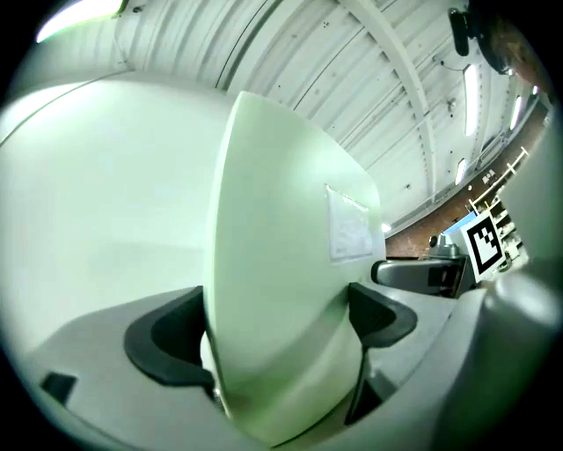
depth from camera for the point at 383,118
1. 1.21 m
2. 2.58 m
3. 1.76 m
1
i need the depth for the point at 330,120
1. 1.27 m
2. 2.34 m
1
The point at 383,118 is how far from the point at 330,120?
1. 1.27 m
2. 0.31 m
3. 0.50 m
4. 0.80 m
4
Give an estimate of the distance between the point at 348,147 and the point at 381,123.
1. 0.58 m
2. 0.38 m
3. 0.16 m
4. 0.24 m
1
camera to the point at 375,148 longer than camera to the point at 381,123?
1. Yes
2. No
1
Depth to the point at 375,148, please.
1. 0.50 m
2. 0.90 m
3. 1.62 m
3
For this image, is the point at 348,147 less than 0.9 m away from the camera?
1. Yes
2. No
2
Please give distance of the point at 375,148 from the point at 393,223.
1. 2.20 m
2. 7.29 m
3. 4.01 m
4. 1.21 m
3
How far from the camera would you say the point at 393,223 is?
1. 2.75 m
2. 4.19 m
2
